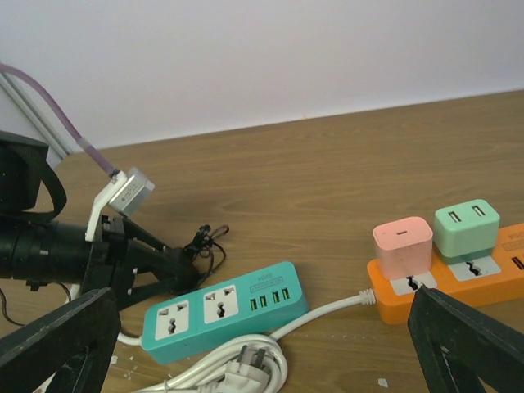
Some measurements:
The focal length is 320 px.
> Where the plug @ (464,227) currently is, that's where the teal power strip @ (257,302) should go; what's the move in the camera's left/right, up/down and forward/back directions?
0.156 m to the right / 0.074 m up / 0.056 m back.
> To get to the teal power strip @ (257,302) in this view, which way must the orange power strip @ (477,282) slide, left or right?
Left.
